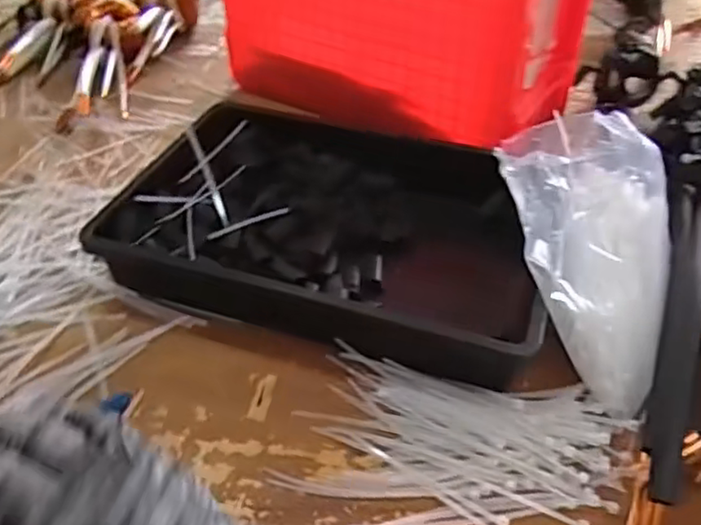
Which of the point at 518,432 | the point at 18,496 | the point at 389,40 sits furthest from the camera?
the point at 389,40

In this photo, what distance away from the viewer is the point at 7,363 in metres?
0.502

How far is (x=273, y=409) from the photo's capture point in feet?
1.563

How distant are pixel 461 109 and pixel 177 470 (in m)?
0.505

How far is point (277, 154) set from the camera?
0.641 metres

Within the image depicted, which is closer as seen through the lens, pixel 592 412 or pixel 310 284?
pixel 592 412

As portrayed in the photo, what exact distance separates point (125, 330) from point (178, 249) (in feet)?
0.265

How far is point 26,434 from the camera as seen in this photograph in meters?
0.230

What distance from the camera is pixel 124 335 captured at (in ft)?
1.707

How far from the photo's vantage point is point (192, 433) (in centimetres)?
46.0

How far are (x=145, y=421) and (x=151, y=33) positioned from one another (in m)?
0.603

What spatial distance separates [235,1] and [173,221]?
1.044 ft

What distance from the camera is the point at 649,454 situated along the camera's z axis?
42.1 centimetres

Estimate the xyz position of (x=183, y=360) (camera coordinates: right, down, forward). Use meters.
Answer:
(-0.130, 0.077, 0.506)

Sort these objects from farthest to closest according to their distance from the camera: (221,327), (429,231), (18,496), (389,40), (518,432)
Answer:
(389,40) → (429,231) → (221,327) → (518,432) → (18,496)

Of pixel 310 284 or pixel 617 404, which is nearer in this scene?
pixel 617 404

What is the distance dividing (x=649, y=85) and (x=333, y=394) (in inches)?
22.19

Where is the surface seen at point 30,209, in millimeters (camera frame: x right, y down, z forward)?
(-314, -52, 634)

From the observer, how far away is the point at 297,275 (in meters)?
0.543

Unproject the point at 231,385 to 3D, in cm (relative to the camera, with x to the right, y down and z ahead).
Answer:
(-9.1, 9.3, 49.1)

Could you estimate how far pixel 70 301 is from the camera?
1.805 ft

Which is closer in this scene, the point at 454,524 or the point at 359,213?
the point at 454,524

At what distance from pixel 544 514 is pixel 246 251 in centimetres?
30.6
